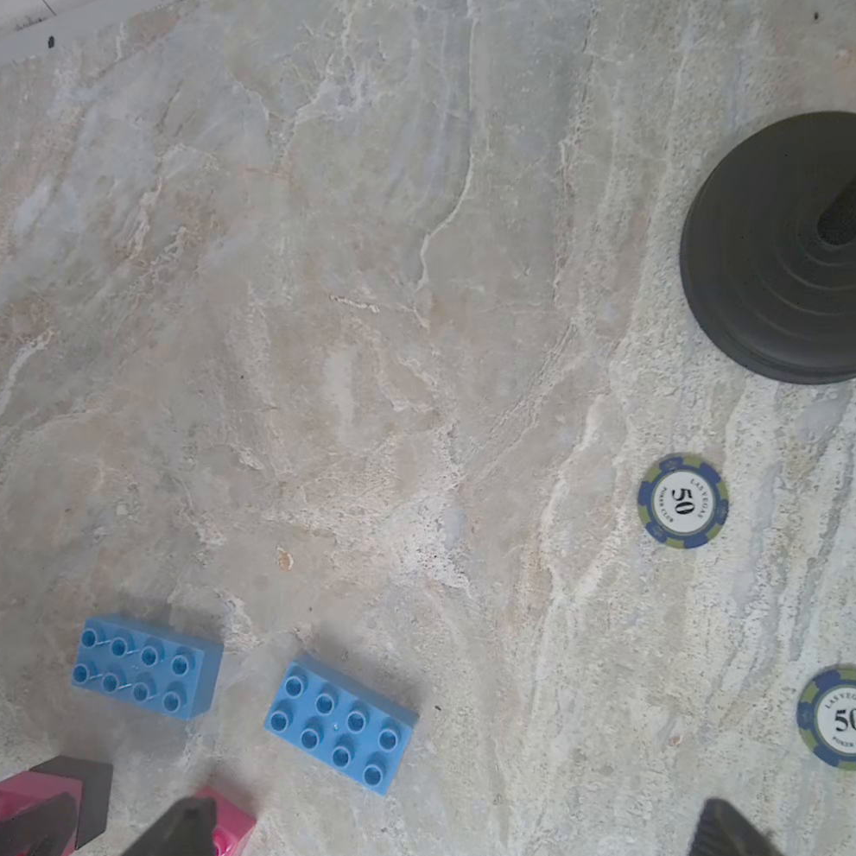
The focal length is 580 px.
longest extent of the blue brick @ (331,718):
6.2 cm.
